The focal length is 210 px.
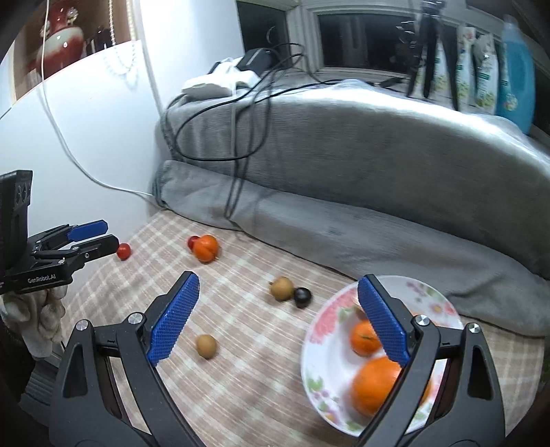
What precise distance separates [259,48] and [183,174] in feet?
0.98

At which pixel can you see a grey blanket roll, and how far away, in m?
[344, 213], 0.248 m

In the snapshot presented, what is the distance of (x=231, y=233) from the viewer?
35.2 cm

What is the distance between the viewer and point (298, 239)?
27.9 cm

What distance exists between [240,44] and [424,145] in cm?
60.3

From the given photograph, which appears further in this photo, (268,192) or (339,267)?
(268,192)

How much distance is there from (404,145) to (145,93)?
483mm

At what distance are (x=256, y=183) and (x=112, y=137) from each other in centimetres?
32.1

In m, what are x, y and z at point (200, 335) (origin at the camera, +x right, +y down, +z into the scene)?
(-0.088, 0.135, 0.203)

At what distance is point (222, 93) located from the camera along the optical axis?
0.31 meters

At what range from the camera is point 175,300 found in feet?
0.27

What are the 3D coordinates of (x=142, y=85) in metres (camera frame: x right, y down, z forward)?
(-0.287, -0.284, 0.318)

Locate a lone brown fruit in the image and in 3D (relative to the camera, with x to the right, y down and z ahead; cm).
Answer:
[206,346], at (-7.7, 14.1, 19.2)

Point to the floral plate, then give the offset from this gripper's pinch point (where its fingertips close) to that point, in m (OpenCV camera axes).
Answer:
(330, 320), offset (0.054, 0.069, 0.066)

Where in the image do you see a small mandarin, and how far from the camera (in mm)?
(364, 334), 169 mm

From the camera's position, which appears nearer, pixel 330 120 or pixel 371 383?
pixel 371 383

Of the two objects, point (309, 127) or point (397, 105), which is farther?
point (309, 127)

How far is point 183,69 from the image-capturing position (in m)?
0.38

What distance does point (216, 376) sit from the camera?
0.590 ft

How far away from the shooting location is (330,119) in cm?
20.7

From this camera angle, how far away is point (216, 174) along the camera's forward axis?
373 mm
